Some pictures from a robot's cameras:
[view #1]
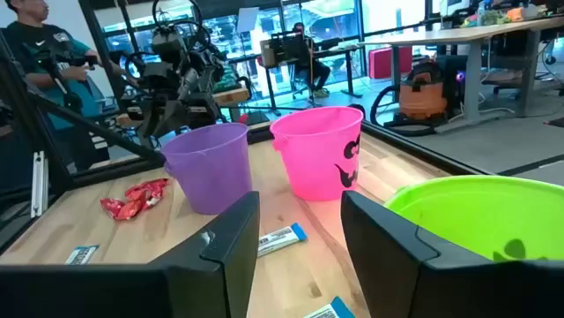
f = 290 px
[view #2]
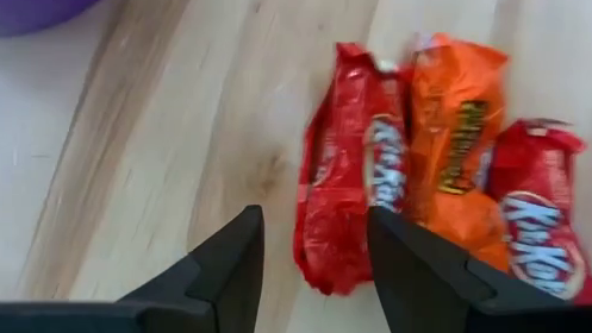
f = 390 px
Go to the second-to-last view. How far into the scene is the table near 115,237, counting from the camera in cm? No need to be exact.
46 cm.
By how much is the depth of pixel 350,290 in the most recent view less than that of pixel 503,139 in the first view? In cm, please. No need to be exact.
225 cm.
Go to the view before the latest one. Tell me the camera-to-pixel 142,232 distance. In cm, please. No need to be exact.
45 cm.
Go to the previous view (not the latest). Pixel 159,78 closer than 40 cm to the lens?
No.
